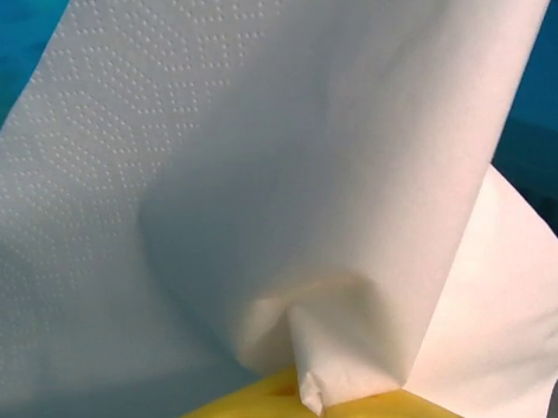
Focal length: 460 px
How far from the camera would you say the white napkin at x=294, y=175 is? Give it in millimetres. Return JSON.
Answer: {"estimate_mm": 85}
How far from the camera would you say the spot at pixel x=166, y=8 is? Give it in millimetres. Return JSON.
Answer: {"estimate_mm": 89}
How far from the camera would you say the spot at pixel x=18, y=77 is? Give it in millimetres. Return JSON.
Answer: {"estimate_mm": 404}
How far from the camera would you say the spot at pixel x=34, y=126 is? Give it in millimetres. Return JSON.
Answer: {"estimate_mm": 90}
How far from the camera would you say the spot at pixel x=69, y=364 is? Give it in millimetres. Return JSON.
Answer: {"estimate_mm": 93}
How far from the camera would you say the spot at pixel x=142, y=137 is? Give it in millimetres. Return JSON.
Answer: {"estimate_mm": 90}
